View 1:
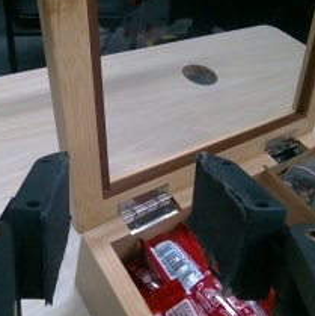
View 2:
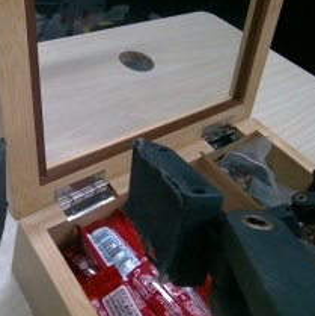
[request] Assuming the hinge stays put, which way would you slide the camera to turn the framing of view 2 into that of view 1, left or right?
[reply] left
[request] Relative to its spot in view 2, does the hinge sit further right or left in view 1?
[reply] right
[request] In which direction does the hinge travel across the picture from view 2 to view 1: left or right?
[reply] right
